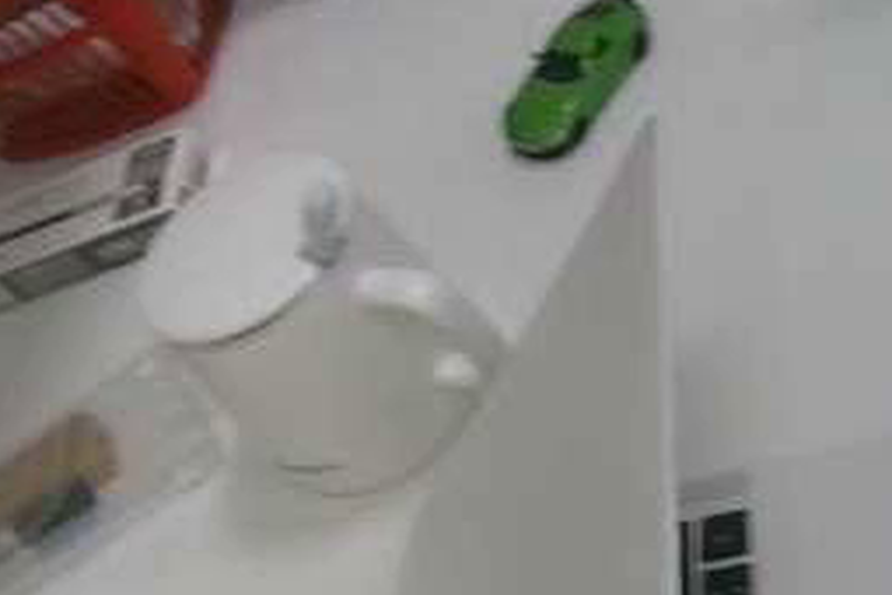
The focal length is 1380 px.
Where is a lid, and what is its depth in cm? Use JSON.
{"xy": [264, 225], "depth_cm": 46.4}
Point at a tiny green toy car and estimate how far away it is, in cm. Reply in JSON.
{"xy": [596, 47], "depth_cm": 57.5}
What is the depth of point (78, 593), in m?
0.542
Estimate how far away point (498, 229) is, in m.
0.567
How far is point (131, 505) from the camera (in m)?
0.549
